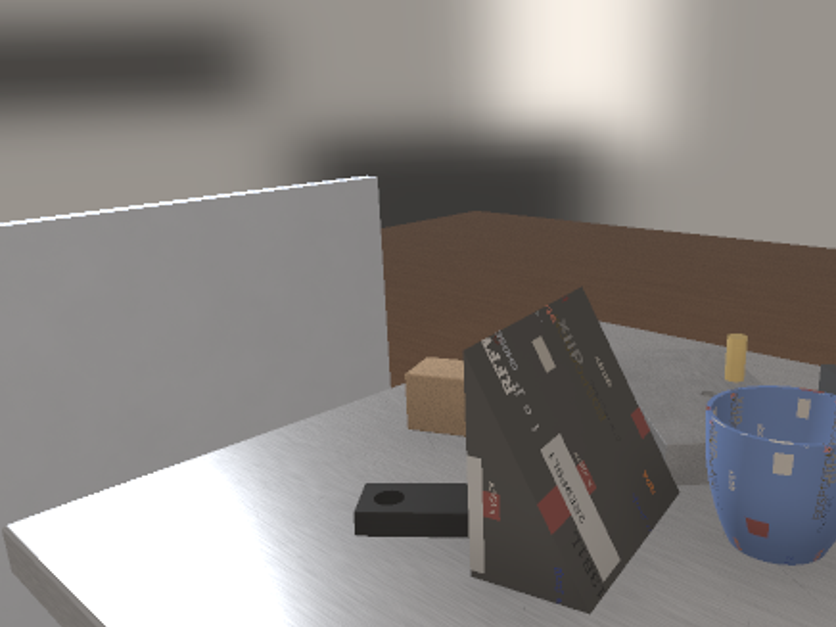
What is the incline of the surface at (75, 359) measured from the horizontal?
Approximately 90 deg
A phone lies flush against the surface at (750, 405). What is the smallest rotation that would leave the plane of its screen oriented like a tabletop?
Approximately 88 deg
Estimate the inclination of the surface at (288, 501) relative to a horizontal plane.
Approximately 0 deg
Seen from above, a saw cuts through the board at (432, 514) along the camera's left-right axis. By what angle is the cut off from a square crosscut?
Approximately 82 deg
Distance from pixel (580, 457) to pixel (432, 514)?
Approximately 7.9 centimetres
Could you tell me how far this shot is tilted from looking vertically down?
Approximately 75 deg
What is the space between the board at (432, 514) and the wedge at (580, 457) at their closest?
Approximately 1.1 centimetres
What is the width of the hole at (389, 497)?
Approximately 1.6 centimetres
